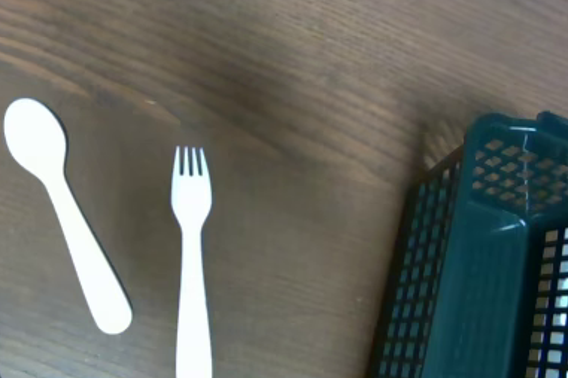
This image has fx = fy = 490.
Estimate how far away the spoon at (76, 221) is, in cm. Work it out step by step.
Real size ≈ 16.0 cm
Endpoints: (16, 100), (128, 325)
Size in the image = √((128 - 16)² + (325 - 100)²) = 251 px
Distance = focal length × real size / size in the image = 490 × 16.0 / 251 = 31.2 cm
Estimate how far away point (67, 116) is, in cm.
31.1
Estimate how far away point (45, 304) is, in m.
0.293
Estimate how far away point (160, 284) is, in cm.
30.8
